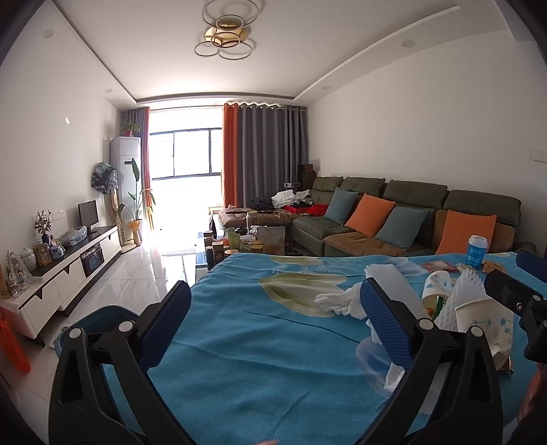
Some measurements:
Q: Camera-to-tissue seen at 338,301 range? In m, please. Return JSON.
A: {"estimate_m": 0.28}
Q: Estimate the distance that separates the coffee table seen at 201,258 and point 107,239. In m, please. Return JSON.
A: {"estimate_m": 1.58}
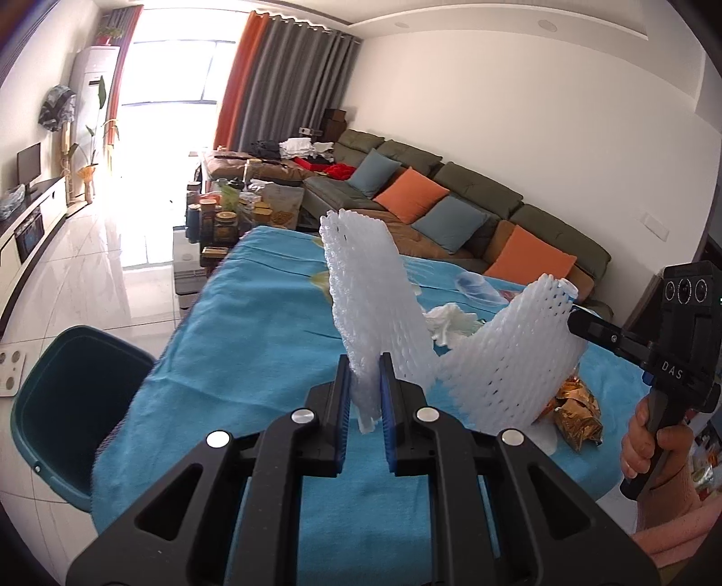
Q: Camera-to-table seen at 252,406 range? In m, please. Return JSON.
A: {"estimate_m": 0.18}
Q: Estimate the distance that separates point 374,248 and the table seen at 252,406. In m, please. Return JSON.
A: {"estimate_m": 0.14}
